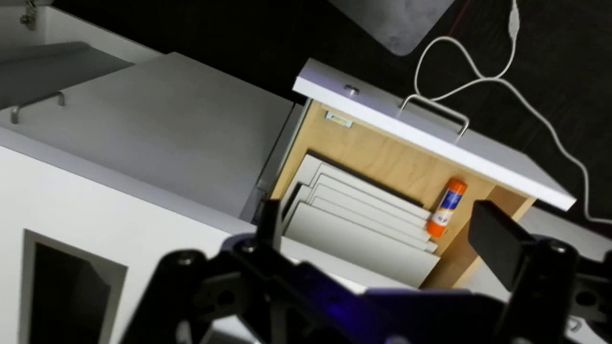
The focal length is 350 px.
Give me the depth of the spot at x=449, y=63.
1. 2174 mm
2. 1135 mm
2. 1135 mm
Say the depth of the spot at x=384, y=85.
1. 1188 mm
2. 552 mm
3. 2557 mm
1. 1188 mm
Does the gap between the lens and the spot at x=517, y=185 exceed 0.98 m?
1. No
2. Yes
1. No
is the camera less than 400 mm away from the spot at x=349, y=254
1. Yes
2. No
2. No
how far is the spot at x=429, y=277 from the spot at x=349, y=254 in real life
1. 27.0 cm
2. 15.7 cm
2. 15.7 cm
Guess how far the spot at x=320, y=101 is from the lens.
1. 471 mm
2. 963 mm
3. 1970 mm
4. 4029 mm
1. 471 mm
